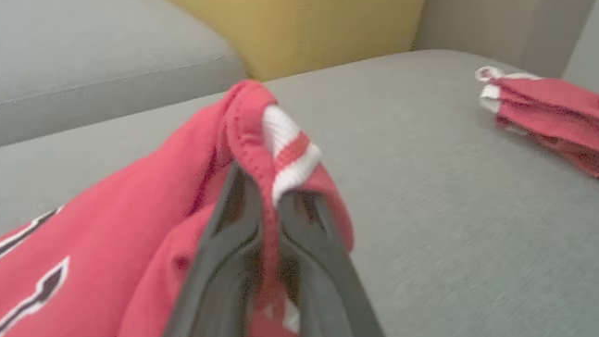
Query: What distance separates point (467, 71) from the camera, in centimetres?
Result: 60.6 cm
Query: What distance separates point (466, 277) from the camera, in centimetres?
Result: 29.2 cm
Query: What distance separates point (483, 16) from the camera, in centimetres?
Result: 74.9 cm
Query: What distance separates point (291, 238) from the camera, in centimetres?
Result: 8.0 cm
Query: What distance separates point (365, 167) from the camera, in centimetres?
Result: 36.8 cm
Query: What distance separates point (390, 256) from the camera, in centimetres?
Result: 29.4 cm
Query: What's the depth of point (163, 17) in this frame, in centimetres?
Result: 70.3 cm
